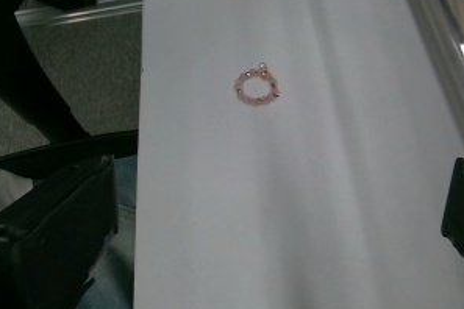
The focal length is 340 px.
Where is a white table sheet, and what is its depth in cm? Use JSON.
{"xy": [292, 188], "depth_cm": 19.2}
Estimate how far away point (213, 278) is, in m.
0.178
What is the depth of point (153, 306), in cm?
17.7
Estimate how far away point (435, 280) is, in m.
0.164
